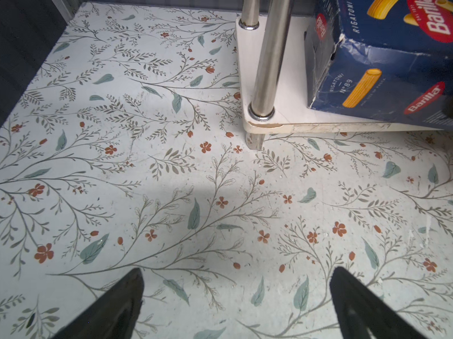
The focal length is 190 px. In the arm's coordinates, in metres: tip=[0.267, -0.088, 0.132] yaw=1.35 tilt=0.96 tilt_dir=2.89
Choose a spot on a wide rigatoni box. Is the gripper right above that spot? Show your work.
Wide rigatoni box: pixel (377, 73)
Where the gripper would land: (230, 279)
Offset right in the picture ≈ 0.131 m
Offset up in the picture ≈ 0.155 m
Picture right, in the arm's axes = (cos(yaw), sin(yaw)) = (cos(1.35), sin(1.35)) = (0.219, 0.976)
Picture up, in the arm's axes = (-sin(yaw), cos(yaw)) = (-0.976, 0.219)
Move = offset right · picture right + offset up · picture up = 0.131 · (0.219, 0.976) + 0.155 · (-0.976, 0.219) = (-0.123, 0.162) m
Target = tip + move = (0.267, -0.088) + (-0.123, 0.162) = (0.144, 0.074) m
Distance to move = √((-0.123)² + 0.162²) = 0.203 m
Lined up (within 0.02 m)? 0.203 ≥ 0.02, so no
